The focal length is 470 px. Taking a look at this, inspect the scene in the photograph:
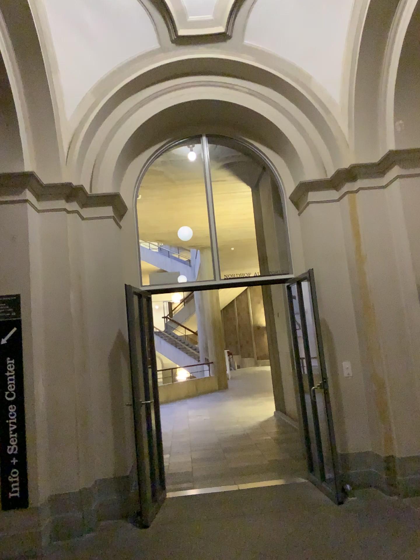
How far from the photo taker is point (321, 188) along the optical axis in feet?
15.9

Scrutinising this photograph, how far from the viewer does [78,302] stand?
449 centimetres

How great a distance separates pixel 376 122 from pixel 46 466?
4249 millimetres

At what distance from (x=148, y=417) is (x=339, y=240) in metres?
2.61

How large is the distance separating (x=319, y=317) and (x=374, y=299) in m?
0.57

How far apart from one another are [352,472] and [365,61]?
154 inches

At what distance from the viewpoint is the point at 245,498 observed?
14.2 ft

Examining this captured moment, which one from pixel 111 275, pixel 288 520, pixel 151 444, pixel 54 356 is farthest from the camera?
pixel 111 275

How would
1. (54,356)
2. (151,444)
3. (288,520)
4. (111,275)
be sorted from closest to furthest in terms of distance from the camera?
(288,520) < (54,356) < (151,444) < (111,275)

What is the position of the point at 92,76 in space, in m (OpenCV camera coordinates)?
(-1.14, -1.92, 4.53)

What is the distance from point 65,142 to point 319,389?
345cm

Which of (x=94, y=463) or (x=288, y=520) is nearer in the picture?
(x=288, y=520)

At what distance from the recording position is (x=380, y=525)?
3.57 metres

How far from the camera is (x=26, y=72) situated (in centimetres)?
400

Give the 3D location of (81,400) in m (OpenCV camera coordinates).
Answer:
(-1.17, 1.15, 4.24)

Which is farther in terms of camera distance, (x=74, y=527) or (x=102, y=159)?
(x=102, y=159)

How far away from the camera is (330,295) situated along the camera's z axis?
484 centimetres

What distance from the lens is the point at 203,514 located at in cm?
408

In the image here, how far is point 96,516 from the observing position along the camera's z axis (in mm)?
4090

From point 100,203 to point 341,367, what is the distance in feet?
9.78

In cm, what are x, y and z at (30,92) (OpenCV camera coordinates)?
(-158, -161, 411)

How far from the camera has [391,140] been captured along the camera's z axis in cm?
438

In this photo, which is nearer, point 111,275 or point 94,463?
point 94,463
